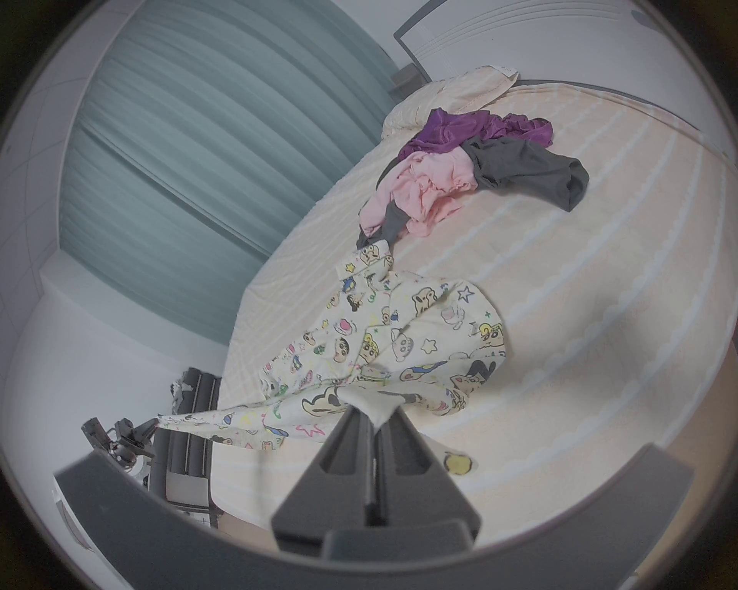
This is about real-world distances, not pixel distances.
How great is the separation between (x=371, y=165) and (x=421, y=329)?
0.856 meters

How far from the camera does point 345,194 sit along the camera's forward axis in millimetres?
852

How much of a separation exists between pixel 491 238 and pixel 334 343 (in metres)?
0.348

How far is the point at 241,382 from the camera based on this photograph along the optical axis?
69.9 cm

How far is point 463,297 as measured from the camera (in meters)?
0.256

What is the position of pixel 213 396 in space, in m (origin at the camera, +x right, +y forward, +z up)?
(-1.766, 1.766, -1.157)

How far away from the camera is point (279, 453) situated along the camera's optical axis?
0.355 metres

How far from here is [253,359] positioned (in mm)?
701

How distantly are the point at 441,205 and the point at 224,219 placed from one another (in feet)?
5.413

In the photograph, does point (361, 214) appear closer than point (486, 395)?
No

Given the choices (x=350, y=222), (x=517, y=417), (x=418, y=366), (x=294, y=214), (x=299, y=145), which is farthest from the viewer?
(x=294, y=214)

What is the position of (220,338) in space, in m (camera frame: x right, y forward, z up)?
(-1.833, 2.106, -0.535)

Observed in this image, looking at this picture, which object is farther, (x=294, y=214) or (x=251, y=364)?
(x=294, y=214)

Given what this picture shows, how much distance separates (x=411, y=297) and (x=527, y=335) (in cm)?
16.8

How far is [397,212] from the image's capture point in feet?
1.293

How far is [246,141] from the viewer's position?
1006 mm

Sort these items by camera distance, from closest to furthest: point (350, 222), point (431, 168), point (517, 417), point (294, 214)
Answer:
point (517, 417)
point (431, 168)
point (350, 222)
point (294, 214)

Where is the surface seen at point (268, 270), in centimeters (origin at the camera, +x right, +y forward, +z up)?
(-62.6, 117.0, 15.4)

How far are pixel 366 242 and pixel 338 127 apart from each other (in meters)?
1.203

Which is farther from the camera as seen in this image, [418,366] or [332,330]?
[332,330]

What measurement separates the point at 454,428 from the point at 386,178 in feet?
1.632

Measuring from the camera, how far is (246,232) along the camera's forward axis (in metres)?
1.433

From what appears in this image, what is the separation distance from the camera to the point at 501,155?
23.7cm
